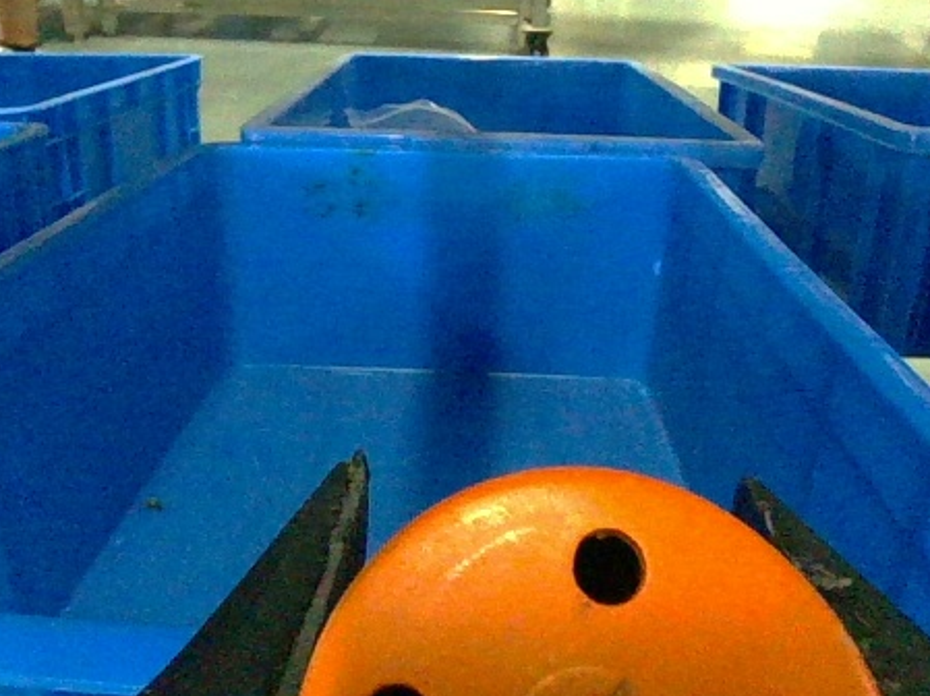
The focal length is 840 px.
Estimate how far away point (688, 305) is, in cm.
46.5
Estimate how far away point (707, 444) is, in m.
0.42
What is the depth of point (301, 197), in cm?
53.5
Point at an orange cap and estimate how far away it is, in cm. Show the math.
Position in the image: (587, 643)
Edge pixels: (330, 621), (837, 621)
Span in the image = 837 − 330 = 507 px
Real span ≈ 4.0 cm
Depth = focal length × real span ÷ span in the image = 840 × 4.0 ÷ 507 = 6.6 cm
